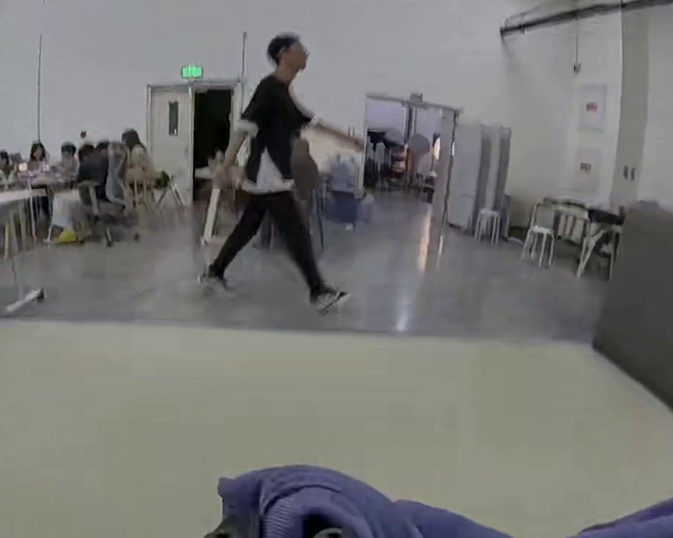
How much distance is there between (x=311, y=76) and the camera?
633.2 cm

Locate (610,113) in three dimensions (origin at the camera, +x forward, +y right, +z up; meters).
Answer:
(6.261, 4.970, 2.932)

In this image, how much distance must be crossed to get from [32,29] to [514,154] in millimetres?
8729

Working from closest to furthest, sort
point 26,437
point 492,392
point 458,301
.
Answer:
1. point 26,437
2. point 492,392
3. point 458,301

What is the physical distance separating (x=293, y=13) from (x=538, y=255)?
17.254 ft

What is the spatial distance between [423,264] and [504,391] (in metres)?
3.504

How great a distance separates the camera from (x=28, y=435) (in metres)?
0.546

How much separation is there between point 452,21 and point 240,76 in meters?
3.805

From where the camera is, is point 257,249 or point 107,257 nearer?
point 107,257

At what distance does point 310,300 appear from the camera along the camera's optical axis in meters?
2.852

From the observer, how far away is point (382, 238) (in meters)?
5.360

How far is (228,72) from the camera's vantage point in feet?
19.817

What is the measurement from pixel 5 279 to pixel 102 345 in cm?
272.2

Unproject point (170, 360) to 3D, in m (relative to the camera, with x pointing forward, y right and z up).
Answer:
(0.884, -0.381, -0.208)

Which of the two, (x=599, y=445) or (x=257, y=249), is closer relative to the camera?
(x=599, y=445)

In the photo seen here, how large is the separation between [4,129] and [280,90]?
629.6cm

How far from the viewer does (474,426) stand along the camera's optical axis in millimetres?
767

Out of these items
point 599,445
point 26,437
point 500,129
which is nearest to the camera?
point 26,437

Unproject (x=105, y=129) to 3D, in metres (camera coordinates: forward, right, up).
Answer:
(5.825, -3.625, 2.411)

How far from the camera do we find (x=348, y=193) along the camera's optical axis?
599.1cm

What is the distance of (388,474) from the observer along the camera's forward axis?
2.011 ft

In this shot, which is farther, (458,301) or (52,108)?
(52,108)

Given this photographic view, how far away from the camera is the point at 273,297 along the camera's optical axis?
2830 mm
